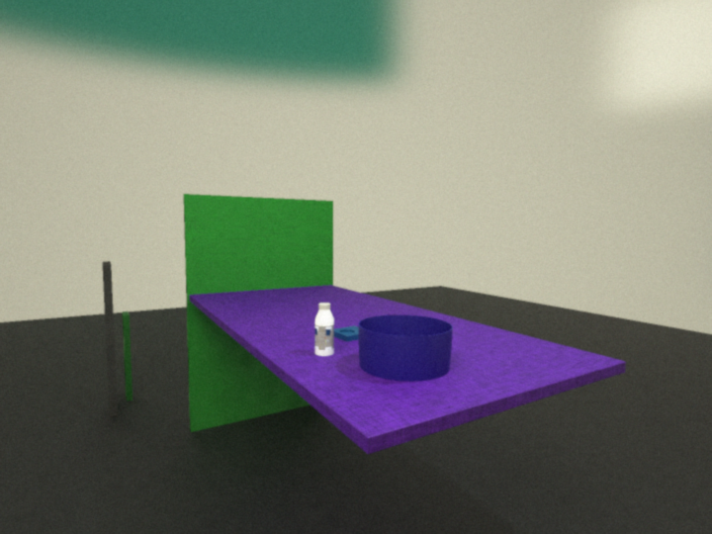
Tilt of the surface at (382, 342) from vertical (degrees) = 1
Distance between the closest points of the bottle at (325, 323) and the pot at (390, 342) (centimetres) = 8.4
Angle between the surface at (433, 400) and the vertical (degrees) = 90
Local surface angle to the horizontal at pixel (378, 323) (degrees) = 89
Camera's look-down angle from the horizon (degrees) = 5
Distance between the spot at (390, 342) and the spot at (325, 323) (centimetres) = 22.8
